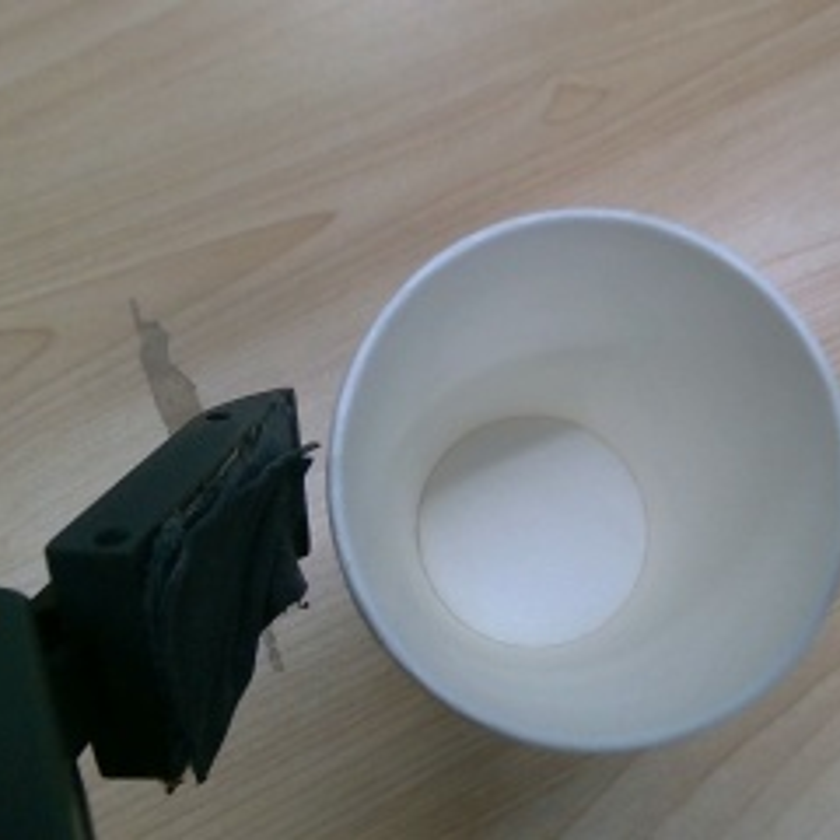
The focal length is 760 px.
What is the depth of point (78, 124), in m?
0.19
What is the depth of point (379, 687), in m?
0.16
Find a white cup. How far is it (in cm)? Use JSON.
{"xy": [589, 474], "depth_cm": 17.9}
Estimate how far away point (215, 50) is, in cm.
20.2
